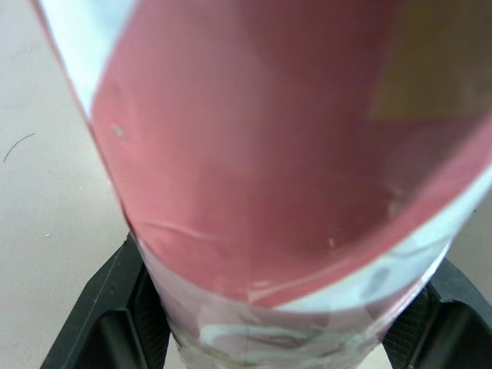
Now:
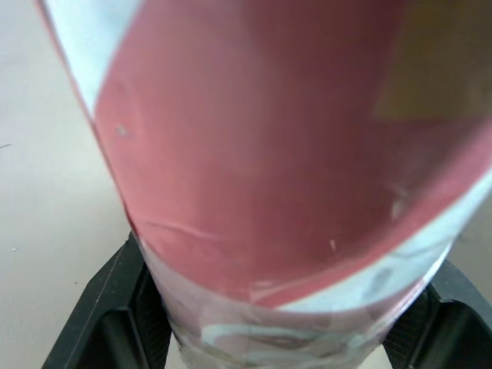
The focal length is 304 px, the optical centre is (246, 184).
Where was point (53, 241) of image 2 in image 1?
[59, 234]
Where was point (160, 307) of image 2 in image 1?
on the gripper
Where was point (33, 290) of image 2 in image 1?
[43, 280]
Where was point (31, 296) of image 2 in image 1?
[42, 286]
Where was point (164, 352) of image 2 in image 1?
on the gripper
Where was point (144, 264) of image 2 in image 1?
on the gripper
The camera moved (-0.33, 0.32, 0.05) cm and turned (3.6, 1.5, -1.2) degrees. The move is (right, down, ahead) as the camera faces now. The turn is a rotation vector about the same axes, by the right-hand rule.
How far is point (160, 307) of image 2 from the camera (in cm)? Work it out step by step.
In image 1: it moves with the camera, so can't triangulate
Depth by eye ~ 6.7 cm
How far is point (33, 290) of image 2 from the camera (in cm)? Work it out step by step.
In image 1: (43, 280)
Lens distortion: small
Corrected for the turn = (43, 280) rotated by (-3.6, -1.5, 1.2) degrees = (24, 299)
Disparity in x = 24 - 33 = -9 px, too small to triangulate
Depth by eye ~ 10.1 cm
